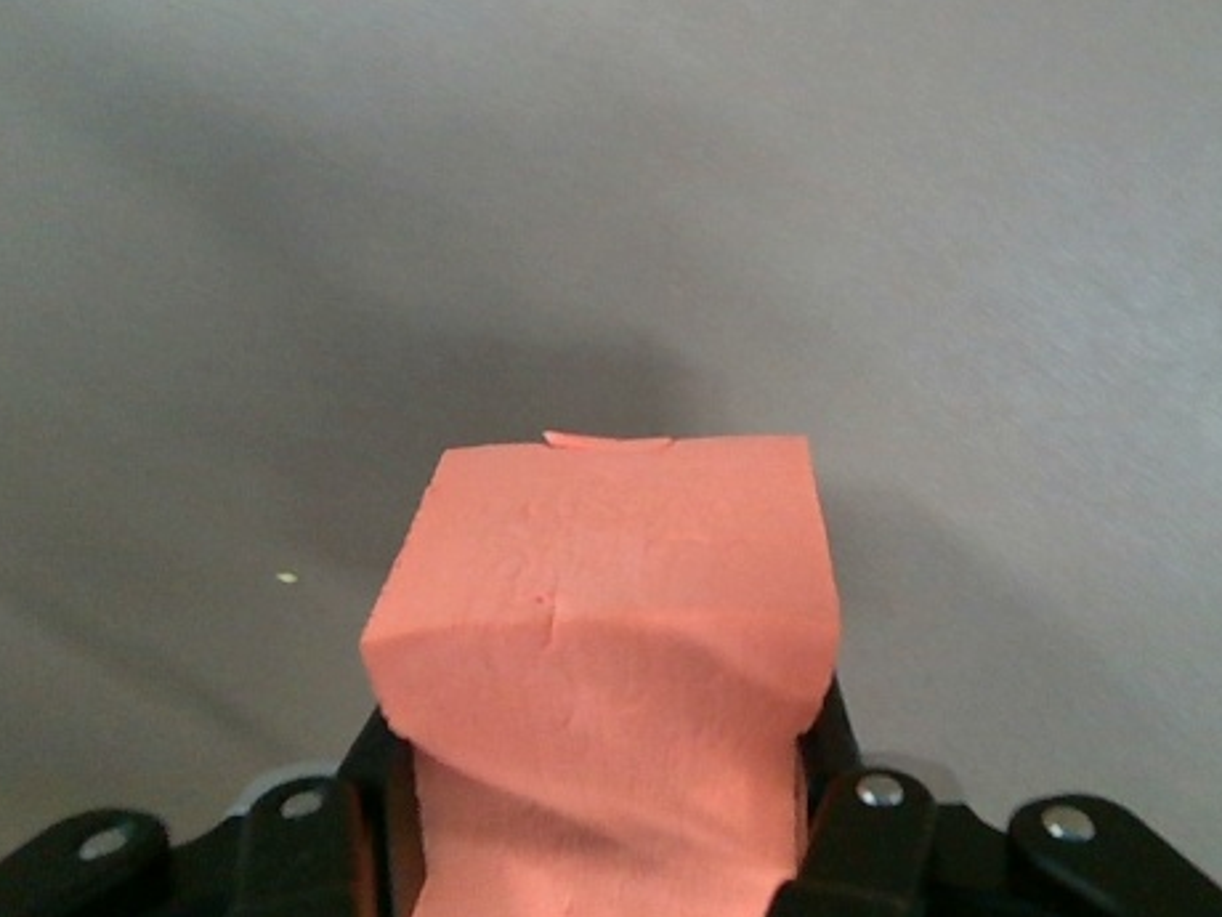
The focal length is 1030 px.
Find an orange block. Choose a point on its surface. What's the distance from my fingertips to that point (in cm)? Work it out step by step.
Where the fingertips would meet: pixel (619, 705), depth ≈ 16.4 cm
Orange block: pixel (601, 644), depth ≈ 13.0 cm
Ahead = object depth − fingertip depth = 13.0 − 16.4 = -3.4 cm
Right of the fingertips ≈ 0.0 cm
Down from the fingertips ≈ -2.0 cm
Straight-line distance = √(ahead² + right² + down²) = √((-3.4)² + 0.0² + (-2.0)²) = 3.9 cm
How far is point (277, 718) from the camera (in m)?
0.245
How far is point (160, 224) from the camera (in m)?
0.236
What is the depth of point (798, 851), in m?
0.134
